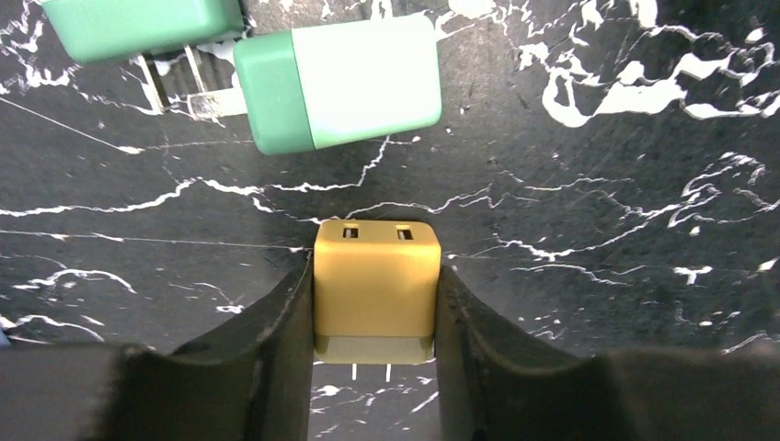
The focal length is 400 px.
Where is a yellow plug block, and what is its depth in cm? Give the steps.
Position in the image: (374, 280)
Opposite edges: (377, 220), (377, 364)
Size in the image = 364 - 220 = 144 px
Actual size ≈ 4.8 cm
Distance = focal length · actual size / size in the image = 400 · 4.8 / 144 = 13.3 cm
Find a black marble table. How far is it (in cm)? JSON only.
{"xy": [599, 231], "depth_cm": 15.6}
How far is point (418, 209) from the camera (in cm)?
14.6
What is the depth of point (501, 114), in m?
0.136
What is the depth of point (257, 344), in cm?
7.5
